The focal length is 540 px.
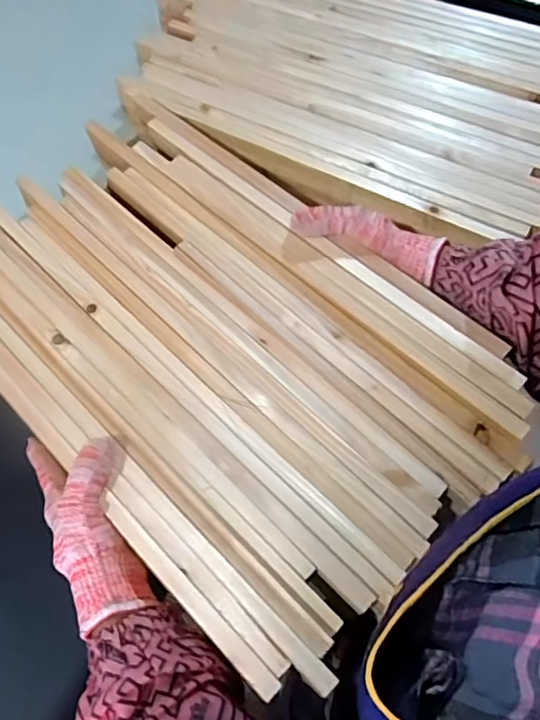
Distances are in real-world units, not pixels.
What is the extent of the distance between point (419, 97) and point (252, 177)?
232 mm

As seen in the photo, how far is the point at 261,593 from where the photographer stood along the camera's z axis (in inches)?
14.76

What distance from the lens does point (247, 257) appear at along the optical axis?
0.526m

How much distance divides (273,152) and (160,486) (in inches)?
15.09

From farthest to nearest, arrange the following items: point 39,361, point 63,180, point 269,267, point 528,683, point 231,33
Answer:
point 231,33 > point 63,180 > point 269,267 > point 39,361 > point 528,683

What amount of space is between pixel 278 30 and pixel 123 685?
724mm

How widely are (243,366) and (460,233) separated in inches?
10.22

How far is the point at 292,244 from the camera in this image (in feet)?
1.715

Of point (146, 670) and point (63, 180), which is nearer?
point (146, 670)

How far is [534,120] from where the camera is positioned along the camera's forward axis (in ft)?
2.033

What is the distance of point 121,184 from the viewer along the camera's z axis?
572 mm

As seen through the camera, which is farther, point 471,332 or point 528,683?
point 471,332

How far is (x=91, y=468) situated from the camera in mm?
395

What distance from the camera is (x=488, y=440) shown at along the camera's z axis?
44.5 centimetres

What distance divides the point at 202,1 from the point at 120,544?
0.696m

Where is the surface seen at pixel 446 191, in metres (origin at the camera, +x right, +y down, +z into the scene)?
(0.175, -0.170, 0.573)

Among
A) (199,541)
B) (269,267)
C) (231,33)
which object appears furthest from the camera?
(231,33)

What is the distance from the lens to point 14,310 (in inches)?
19.40

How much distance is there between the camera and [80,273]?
517mm

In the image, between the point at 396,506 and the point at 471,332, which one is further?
the point at 471,332

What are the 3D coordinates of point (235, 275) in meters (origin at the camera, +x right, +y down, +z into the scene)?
(-0.034, -0.080, 0.519)

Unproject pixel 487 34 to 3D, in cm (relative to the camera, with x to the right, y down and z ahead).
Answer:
(25.7, -38.9, 69.2)

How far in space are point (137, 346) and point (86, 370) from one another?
0.161 feet
